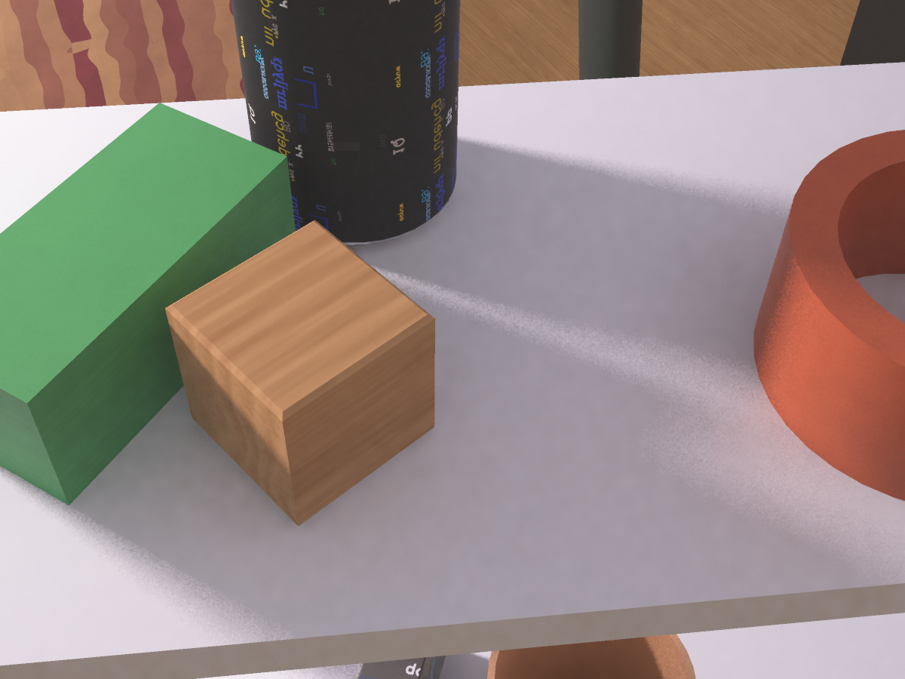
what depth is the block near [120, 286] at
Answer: 31 centimeters.
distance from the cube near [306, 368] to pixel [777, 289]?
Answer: 13 centimeters.
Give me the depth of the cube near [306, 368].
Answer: 29 centimeters.
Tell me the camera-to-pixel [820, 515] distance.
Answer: 32 centimeters.
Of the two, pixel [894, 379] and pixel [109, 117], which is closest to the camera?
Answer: Pixel [894, 379].
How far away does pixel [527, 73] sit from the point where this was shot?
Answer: 285 centimeters.
